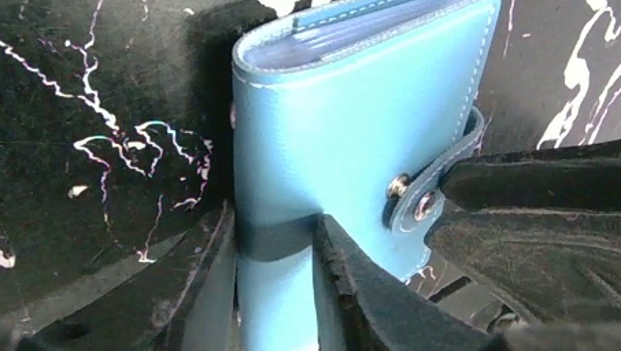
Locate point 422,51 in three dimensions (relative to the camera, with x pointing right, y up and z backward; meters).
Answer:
(0.026, 0.029, -0.138)

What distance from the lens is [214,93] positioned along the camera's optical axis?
5.15 inches

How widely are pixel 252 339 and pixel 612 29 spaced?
18.3cm

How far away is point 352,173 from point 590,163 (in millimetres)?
63

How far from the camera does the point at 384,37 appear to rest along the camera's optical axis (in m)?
0.129

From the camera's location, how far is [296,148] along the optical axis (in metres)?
0.129

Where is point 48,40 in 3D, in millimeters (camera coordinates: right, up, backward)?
(-46, 24, -100)

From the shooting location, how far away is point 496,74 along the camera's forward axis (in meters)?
0.202

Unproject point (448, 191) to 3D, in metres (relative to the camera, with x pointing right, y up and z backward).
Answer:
(0.040, -0.004, -0.176)

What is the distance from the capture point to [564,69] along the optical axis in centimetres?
23.1

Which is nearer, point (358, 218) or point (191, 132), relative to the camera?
point (191, 132)

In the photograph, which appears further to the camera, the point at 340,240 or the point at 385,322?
the point at 340,240

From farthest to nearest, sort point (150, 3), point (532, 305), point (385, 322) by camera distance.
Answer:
point (532, 305), point (150, 3), point (385, 322)

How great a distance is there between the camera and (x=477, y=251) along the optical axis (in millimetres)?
152

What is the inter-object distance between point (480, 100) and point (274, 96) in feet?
0.357

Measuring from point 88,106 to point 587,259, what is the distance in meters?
0.114

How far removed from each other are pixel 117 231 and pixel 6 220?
2.6cm

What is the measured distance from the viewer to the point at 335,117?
0.429 feet

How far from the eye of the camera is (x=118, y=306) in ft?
0.272

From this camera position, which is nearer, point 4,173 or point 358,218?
point 4,173

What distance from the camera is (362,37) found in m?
0.130

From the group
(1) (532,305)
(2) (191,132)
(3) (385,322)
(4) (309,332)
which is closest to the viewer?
(3) (385,322)

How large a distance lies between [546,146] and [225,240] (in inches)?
7.36
